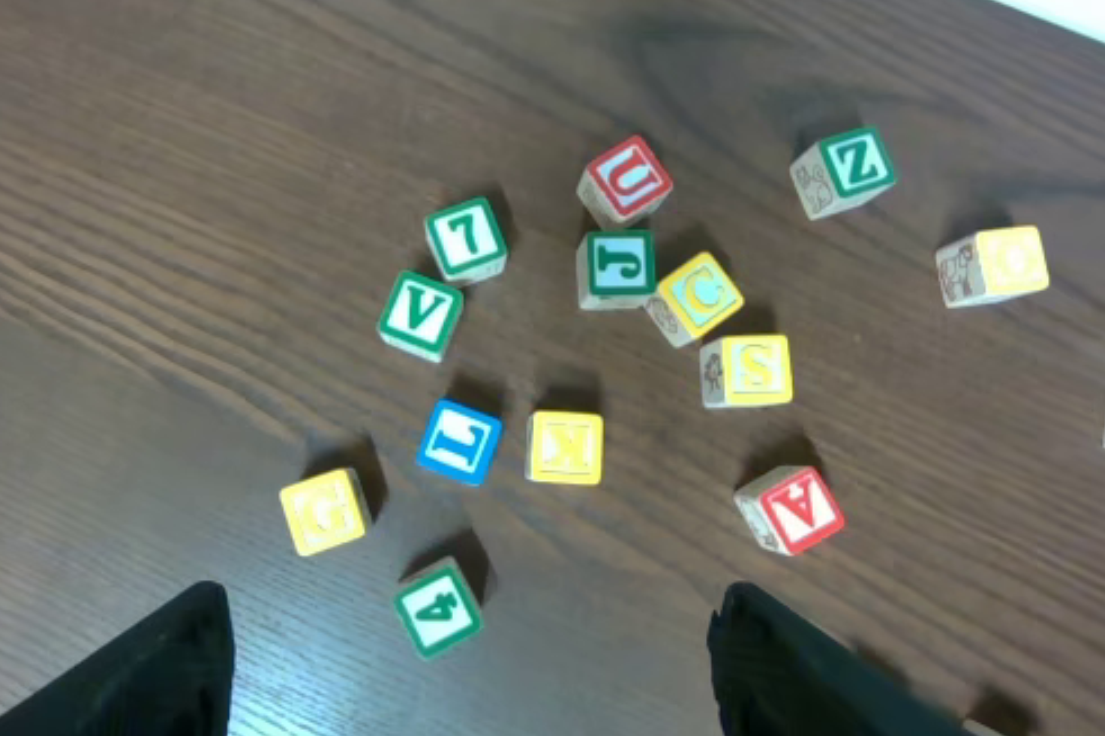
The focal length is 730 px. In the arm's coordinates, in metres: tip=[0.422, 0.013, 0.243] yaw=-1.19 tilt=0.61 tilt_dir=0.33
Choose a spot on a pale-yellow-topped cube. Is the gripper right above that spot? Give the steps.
Pale-yellow-topped cube: pixel (322, 503)
Where the gripper would land: (444, 519)
Offset right in the image ≈ -0.052 m
Offset up in the image ≈ 0.009 m
Image right, in the arm's axes = (cos(yaw), sin(yaw)) = (cos(-1.19), sin(-1.19)) = (0.372, -0.928)
Image up, in the arm's axes = (-sin(yaw), cos(yaw)) = (0.928, 0.372)
Move = offset right × image right + offset up × image up = -0.052 × (0.372, -0.928) + 0.009 × (0.928, 0.372) = (-0.011, 0.052) m
New position = tip + move = (0.422, 0.013) + (-0.011, 0.052) = (0.411, 0.065) m
Distance to move = √((-0.011)² + 0.052²) = 0.053 m
Lined up (within 0.02 m)? 0.053 ≥ 0.02, so no
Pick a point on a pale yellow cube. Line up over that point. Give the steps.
Pale yellow cube: pixel (743, 358)
Where the gripper would land: (444, 519)
Offset right in the image ≈ 0.130 m
Offset up in the image ≈ 0.073 m
Image right, in the arm's axes = (cos(yaw), sin(yaw)) = (cos(-1.19), sin(-1.19)) = (0.372, -0.928)
Image up, in the arm's axes = (-sin(yaw), cos(yaw)) = (0.928, 0.372)
Move = offset right × image right + offset up × image up = 0.130 × (0.372, -0.928) + 0.073 × (0.928, 0.372) = (0.116, -0.093) m
New position = tip + move = (0.422, 0.013) + (0.116, -0.093) = (0.538, -0.080) m
Distance to move = √(0.116² + (-0.093)²) = 0.149 m
Lined up to begin with (within 0.02 m)? 0.149 ≥ 0.02, so no
